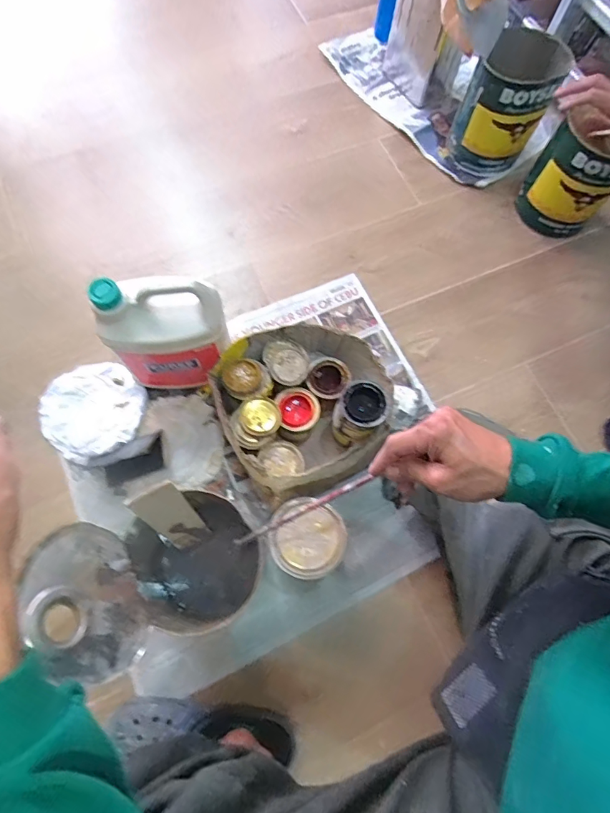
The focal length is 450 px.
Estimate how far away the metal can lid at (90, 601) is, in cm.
46.2
